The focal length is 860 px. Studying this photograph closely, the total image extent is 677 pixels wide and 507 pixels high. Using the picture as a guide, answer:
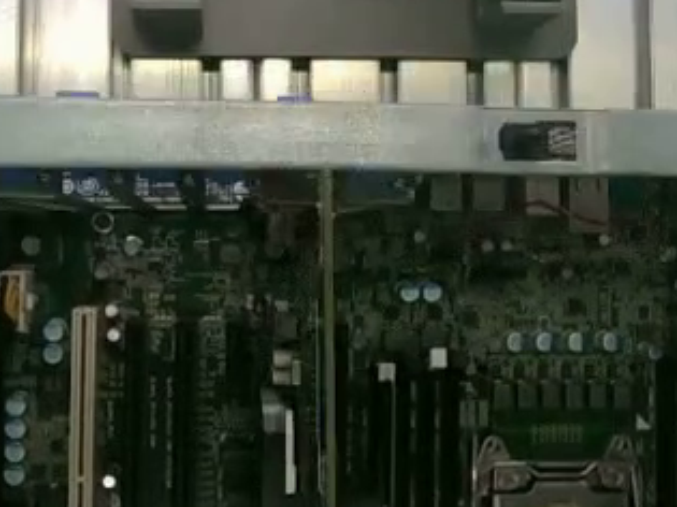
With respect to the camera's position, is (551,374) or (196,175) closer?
(196,175)

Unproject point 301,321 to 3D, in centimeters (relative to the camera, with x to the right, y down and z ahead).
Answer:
(-1.6, 2.8, 35.3)

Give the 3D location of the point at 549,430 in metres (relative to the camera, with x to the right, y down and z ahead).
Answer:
(0.088, 0.075, 0.372)

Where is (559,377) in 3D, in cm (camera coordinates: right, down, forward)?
(9.3, 5.2, 37.3)

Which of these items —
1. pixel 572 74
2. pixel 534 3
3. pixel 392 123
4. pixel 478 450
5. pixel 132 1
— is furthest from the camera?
pixel 572 74

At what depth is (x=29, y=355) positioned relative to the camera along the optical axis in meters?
0.340

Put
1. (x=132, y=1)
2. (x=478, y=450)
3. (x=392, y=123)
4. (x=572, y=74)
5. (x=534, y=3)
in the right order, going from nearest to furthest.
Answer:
(x=392, y=123) → (x=132, y=1) → (x=534, y=3) → (x=478, y=450) → (x=572, y=74)

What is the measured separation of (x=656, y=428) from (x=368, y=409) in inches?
4.96

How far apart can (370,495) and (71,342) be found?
0.136 metres

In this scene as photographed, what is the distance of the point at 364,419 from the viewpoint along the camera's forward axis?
14.16 inches

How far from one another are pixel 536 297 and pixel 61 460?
0.209 meters

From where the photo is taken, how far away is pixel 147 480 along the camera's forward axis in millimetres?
346

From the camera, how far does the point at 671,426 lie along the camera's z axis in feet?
1.246

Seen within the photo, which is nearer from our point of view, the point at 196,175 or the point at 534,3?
the point at 196,175

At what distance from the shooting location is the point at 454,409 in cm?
36.4

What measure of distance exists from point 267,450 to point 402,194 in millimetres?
138

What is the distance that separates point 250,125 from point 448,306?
0.605 ft

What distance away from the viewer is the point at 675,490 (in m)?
0.380

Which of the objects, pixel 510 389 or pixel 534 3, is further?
pixel 510 389

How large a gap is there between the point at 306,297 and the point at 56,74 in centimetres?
14.5

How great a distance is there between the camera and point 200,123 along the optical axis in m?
0.201

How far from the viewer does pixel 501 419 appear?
369mm

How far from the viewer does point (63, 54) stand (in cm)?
35.9
